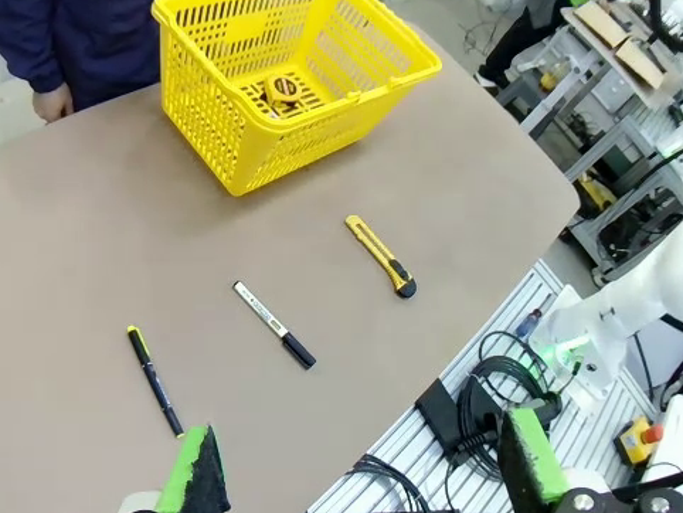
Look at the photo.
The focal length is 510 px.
<question>Which of pixel 459,7 and the tape measure at 288,87 is at the greater distance from the camera?</question>
<answer>pixel 459,7</answer>
<question>Which is nearer to us in this shot, pixel 656,126 or pixel 274,207?</question>
<answer>pixel 274,207</answer>
<question>Is pixel 364,179 less than 20 inches away from where the picture was taken? Yes or no?</question>
<answer>No.</answer>
<question>whats closer to the camera pixel 20,454 or pixel 37,206</question>
<answer>pixel 20,454</answer>
